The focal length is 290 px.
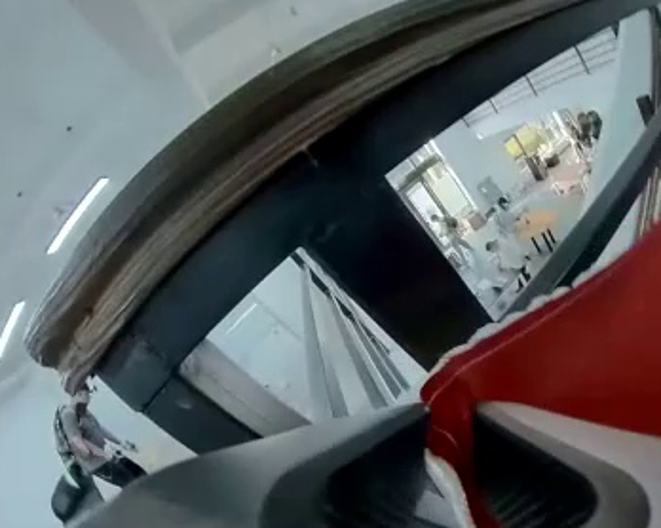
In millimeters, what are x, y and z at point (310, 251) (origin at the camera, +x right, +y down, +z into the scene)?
(-10, -6, 145)

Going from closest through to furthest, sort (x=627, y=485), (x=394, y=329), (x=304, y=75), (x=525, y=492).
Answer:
(x=627, y=485) → (x=525, y=492) → (x=304, y=75) → (x=394, y=329)

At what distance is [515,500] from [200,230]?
0.161 m

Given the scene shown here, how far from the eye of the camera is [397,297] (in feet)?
0.512

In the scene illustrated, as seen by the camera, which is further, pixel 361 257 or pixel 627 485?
pixel 361 257

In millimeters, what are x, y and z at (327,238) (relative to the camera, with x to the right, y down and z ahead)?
(-2, -12, 144)

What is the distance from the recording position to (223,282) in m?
0.139

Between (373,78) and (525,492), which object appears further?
(373,78)

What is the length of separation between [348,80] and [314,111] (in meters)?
0.022

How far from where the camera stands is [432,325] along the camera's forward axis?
162 millimetres

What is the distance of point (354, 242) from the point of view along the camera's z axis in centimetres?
14.6

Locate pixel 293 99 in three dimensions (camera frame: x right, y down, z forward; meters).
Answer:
(-0.020, -0.072, 0.123)

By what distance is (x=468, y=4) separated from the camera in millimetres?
125

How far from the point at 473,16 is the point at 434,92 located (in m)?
0.061

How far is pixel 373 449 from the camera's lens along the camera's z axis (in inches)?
3.12

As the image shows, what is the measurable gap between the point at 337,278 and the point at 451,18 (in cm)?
16.0

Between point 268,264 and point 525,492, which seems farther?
point 268,264

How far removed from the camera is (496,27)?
0.126 m

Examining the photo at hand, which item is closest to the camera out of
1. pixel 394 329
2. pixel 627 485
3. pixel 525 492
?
pixel 627 485

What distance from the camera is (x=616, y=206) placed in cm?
19.5

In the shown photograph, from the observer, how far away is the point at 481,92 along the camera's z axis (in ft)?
0.452

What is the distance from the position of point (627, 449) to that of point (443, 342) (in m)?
0.125

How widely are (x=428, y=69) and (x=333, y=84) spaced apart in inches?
2.12
